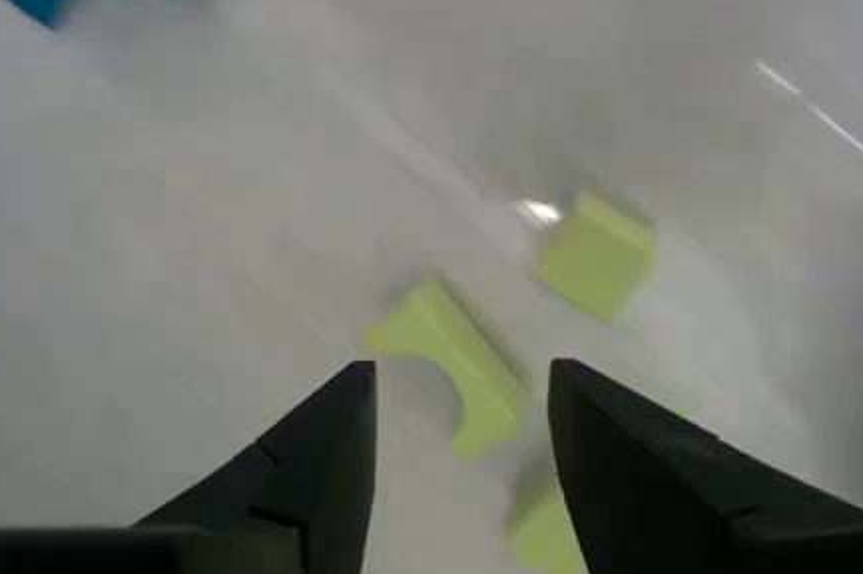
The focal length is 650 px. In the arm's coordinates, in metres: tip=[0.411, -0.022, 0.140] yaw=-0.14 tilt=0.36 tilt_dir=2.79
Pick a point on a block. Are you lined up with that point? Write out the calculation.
Block: at (594, 260)
Spot straight below the gripper: (569, 253)
Error right in the image ~ 0.008 m
Error up in the image ~ -0.001 m
Image right, in the arm's axes = (cos(yaw), sin(yaw)) = (cos(-0.14), sin(-0.14)) = (0.990, -0.140)
Image up, in the arm's axes = (-sin(yaw), cos(yaw)) = (0.140, 0.990)
Move = error right * image right + error up * image up = 0.008 * (0.990, -0.140) + (-0.001) * (0.140, 0.990) = (0.008, -0.002) m
Target = tip + move = (0.411, -0.022) + (0.008, -0.002) = (0.419, -0.024) m
Length of the move = sqrt(0.008**2 + (-0.002)**2) = 0.008 m
Lined up (within 0.02 m)? 0.008 < 0.02, so yes
